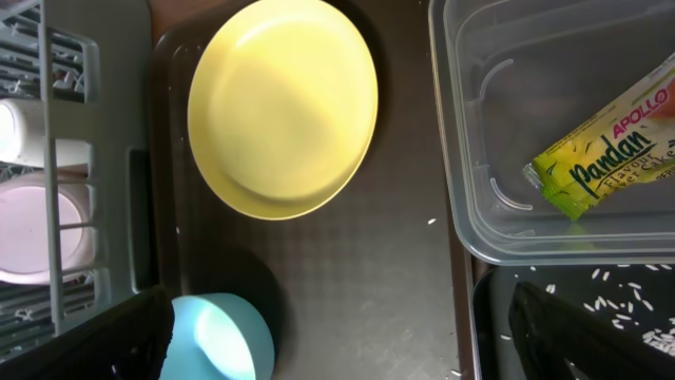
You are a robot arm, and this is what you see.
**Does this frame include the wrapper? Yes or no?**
yes

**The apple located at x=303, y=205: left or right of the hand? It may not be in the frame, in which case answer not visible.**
not visible

